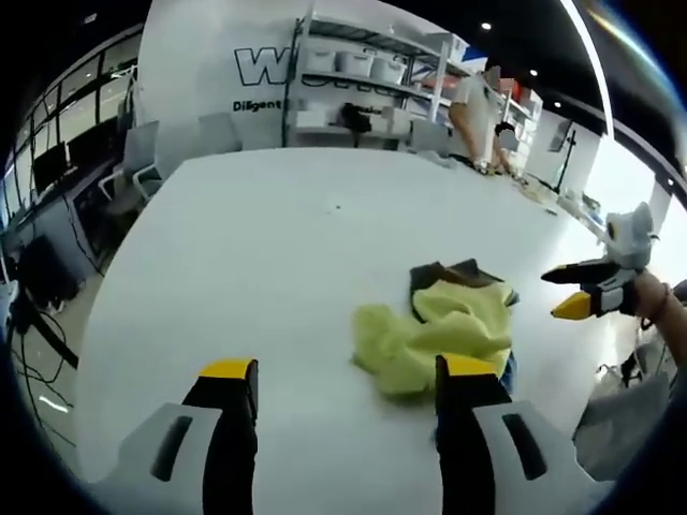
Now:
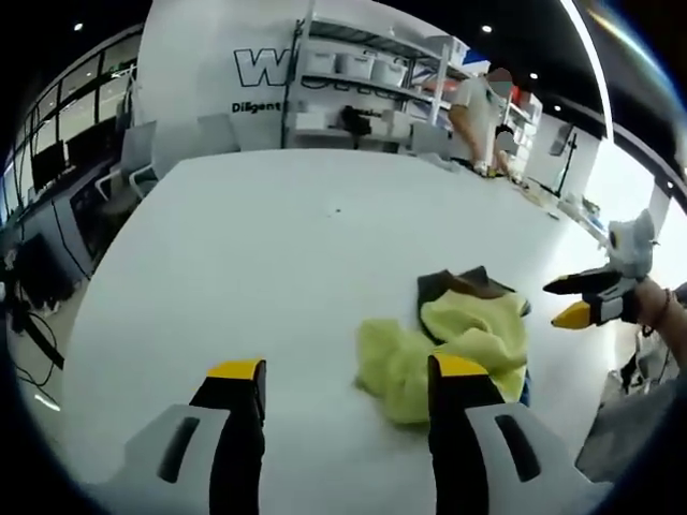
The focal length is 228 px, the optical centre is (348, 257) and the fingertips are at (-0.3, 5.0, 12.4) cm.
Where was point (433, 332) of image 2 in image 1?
[422, 315]
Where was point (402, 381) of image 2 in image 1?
[391, 357]
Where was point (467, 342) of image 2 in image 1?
[449, 323]
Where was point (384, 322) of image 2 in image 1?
[377, 307]
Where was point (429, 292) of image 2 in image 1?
[421, 281]
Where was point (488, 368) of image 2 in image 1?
[472, 350]
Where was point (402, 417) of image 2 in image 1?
[393, 390]
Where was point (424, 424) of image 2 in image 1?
[414, 399]
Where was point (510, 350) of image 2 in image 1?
[492, 332]
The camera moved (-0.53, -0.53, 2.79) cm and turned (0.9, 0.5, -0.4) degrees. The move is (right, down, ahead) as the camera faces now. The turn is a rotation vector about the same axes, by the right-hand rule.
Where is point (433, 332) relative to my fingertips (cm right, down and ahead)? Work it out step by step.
Match in image 1: (422, 315)
Lens distortion: too large to triangulate
Depth: about 21.9 cm
Right of the camera: about 8.9 cm
Down from the camera: about 7.8 cm
Offset = (right, down, depth) - fingertips = (8.9, 7.8, 21.9) - (-0.3, 5.0, 12.4) = (9.2, 2.8, 9.5) cm
Between the fingers? no
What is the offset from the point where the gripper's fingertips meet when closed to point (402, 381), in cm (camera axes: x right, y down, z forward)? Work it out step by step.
Match in image 1: (391, 357)
Lens distortion: too large to triangulate
Depth: about 14.6 cm
Right of the camera: about 3.9 cm
Down from the camera: about 9.1 cm
Offset = (right, down, depth) - fingertips = (3.9, 9.1, 14.6) - (-0.3, 5.0, 12.4) = (4.2, 4.1, 2.2) cm
Between the fingers? no
